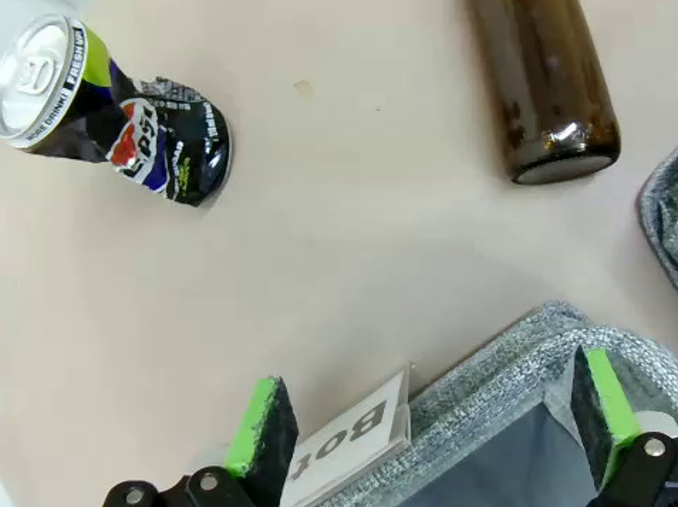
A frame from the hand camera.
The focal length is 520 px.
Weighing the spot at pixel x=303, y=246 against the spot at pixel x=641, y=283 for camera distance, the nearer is the spot at pixel x=641, y=283.
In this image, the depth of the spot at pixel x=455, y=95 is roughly 25 cm.
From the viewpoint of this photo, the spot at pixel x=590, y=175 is 23 cm away.
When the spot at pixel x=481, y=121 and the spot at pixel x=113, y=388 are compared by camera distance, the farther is the spot at pixel x=113, y=388.
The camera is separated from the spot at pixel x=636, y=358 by 15 cm.
